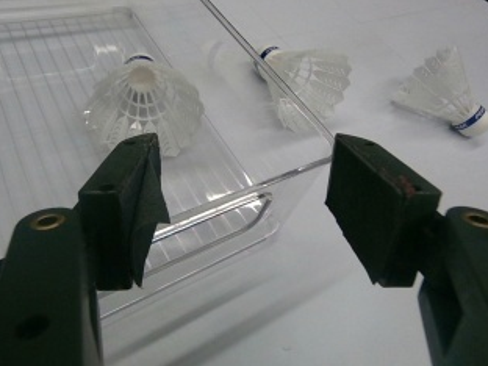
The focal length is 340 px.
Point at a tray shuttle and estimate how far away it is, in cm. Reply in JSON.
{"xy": [143, 104], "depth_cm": 23.5}
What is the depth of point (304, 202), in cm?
22.4
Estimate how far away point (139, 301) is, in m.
0.17
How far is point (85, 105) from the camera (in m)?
0.23
